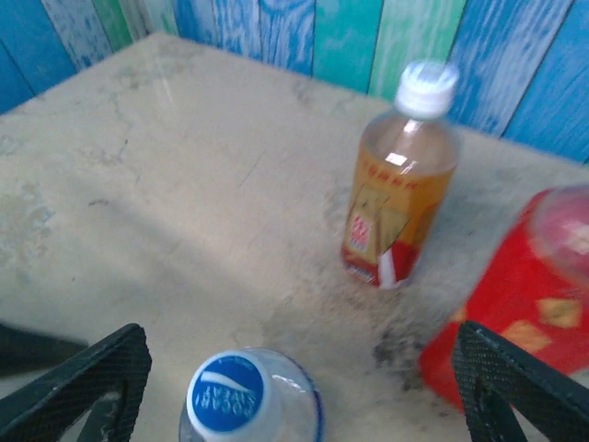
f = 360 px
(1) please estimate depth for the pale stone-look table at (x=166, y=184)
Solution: 40.8 centimetres
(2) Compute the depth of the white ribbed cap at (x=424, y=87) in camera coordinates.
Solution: 19.3 centimetres
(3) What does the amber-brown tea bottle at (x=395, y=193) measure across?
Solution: 6.0 centimetres
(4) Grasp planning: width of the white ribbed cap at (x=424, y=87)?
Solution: 3.1 centimetres
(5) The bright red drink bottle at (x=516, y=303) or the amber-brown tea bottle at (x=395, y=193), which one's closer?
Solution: the bright red drink bottle
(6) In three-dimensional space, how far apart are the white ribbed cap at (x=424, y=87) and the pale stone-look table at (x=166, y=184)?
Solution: 30.6 centimetres
